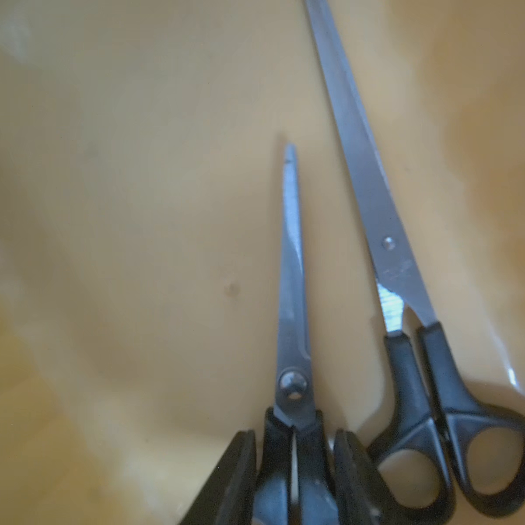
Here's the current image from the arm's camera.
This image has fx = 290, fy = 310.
**What forward distance along the gripper's axis separates the fingertips from the longer silver-bladed scissors seen at (377, 213) in mm? Number only.**
15

**What forward distance along the gripper's axis separates the fingertips from the shorter silver-bladed scissors seen at (293, 295) in mm? Number only.**
11

**Relative to my gripper, is the longer silver-bladed scissors seen at (377, 213) on the left or the right?**
right

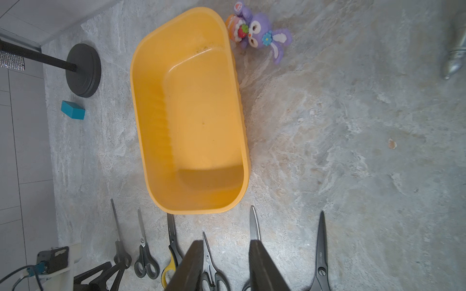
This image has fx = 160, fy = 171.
**What forward distance along the gripper's axis separates the fingertips from the purple rabbit toy seen at (257, 32) in mm? Number only.**
197

**Relative to my gripper, is the purple rabbit toy seen at (257, 32) on the left or the right?**
right

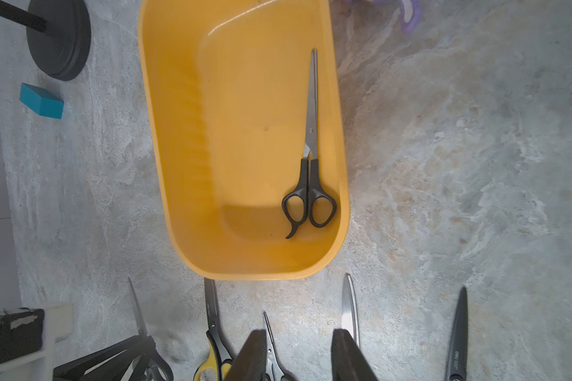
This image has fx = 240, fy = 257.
**What forward distance along the gripper's axis separates the fingertips from the mustard-yellow storage box seen at (175, 126) in mm? Number only.**
176

**Relative to my gripper, is the mustard-yellow storage box seen at (175, 126) on the left or the right?**
left

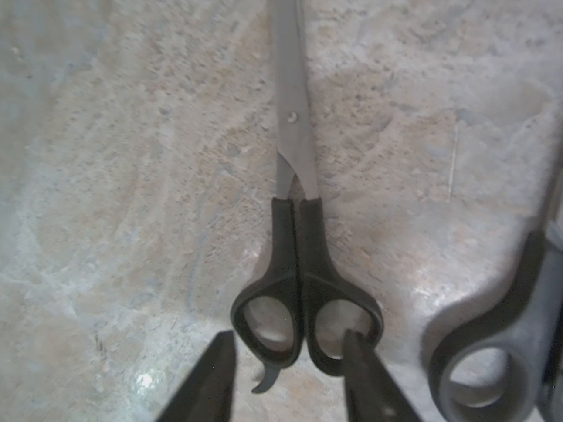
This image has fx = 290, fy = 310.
**What forward distance along the gripper's axis separates the fingertips from the slim scissors seen at (297, 245) in mm? Number only.**
14

